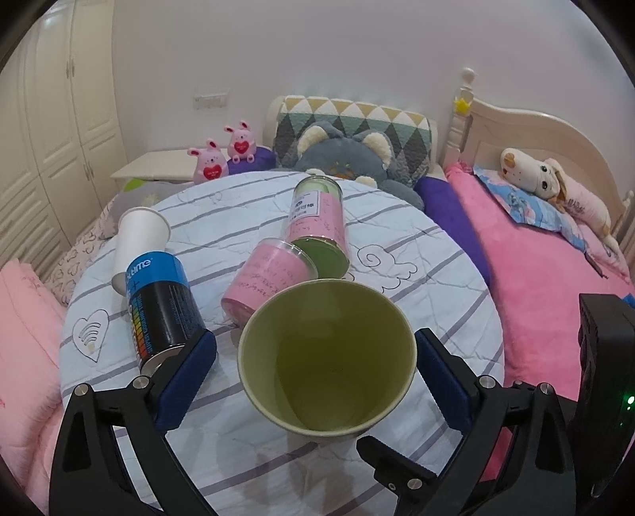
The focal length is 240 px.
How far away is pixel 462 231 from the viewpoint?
1.950ft

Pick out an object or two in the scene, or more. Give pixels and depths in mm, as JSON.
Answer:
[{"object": "white cup", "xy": [139, 242], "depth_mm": 209}, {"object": "blue-black can", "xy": [162, 302], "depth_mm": 156}, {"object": "green cup", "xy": [327, 357], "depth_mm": 157}]

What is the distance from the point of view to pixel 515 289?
459 mm

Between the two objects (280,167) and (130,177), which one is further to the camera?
(130,177)

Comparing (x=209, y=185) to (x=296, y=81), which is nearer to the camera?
(x=209, y=185)

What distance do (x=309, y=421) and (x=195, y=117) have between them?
1551mm

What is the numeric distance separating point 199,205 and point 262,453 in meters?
0.355

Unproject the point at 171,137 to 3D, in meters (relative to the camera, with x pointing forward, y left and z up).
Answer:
(1.258, 0.922, 0.814)

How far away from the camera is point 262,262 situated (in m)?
0.198

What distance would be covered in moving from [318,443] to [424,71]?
4.092 feet

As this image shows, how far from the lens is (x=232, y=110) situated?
3.575 ft

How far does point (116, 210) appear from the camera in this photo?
0.910m

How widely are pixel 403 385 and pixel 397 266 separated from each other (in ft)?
0.686

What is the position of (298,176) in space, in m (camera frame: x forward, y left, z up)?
(0.445, 0.026, 0.162)

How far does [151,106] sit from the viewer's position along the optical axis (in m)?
1.108

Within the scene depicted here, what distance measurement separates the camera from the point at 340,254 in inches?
8.74

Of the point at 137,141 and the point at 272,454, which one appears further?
the point at 137,141

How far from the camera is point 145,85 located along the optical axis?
3.272 feet
